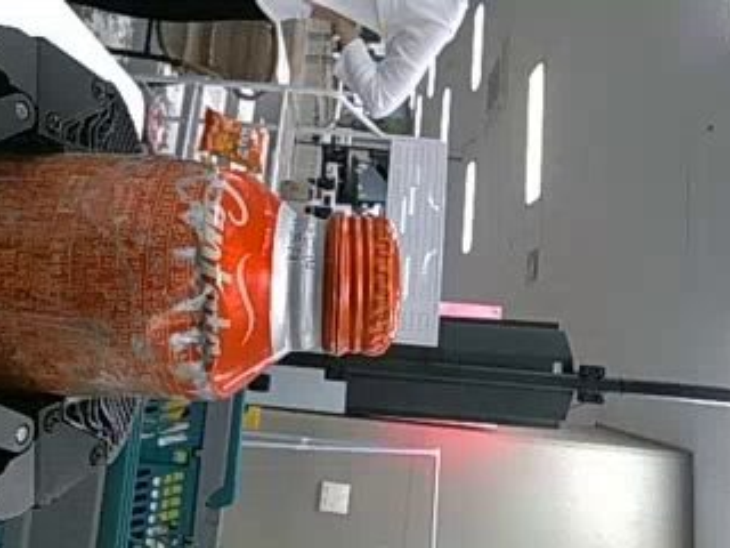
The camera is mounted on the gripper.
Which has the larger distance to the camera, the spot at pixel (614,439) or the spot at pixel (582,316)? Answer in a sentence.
Of the spot at pixel (614,439) and the spot at pixel (582,316), the one sitting further away is the spot at pixel (582,316).

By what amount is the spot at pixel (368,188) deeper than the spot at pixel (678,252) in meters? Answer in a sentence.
From the viewpoint, the spot at pixel (368,188) is farther than the spot at pixel (678,252) by approximately 6.32 metres.

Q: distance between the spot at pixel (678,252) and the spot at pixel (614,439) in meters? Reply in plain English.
Straight-line distance, the spot at pixel (678,252) to the spot at pixel (614,439): 0.96 metres.

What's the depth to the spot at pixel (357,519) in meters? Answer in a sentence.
Along the camera's viewing axis, the spot at pixel (357,519) is 2.19 metres out.

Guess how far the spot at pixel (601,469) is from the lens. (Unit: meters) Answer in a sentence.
The camera is separated from the spot at pixel (601,469) by 2.26 metres.

